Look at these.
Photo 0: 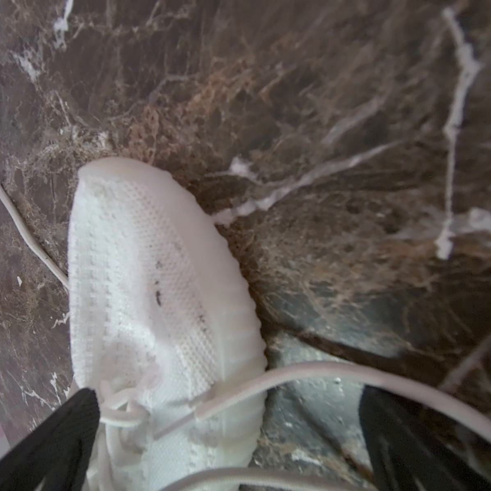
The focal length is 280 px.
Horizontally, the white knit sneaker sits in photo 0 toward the left.
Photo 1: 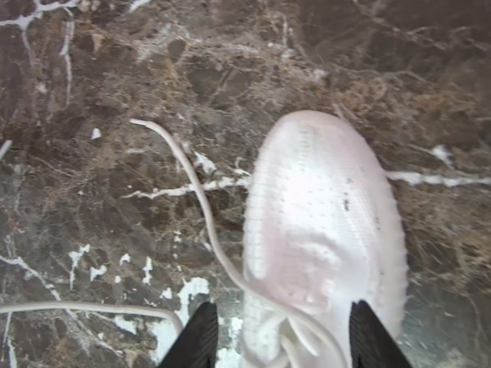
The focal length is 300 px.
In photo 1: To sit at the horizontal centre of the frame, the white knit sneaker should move left.
